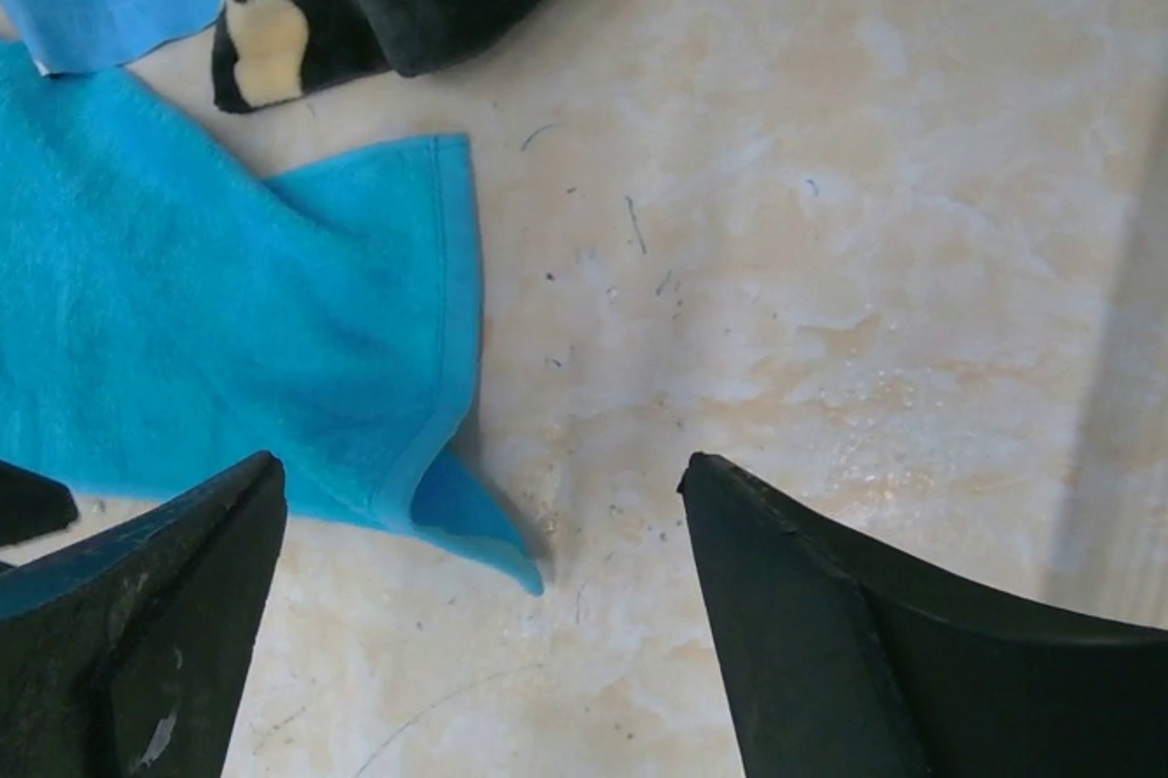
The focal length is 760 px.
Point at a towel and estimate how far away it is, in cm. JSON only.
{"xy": [125, 313], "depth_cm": 34.6}
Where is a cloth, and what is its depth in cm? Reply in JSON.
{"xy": [418, 21], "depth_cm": 27.2}
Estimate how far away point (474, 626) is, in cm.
30.0
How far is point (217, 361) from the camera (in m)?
0.329
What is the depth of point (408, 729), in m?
0.304
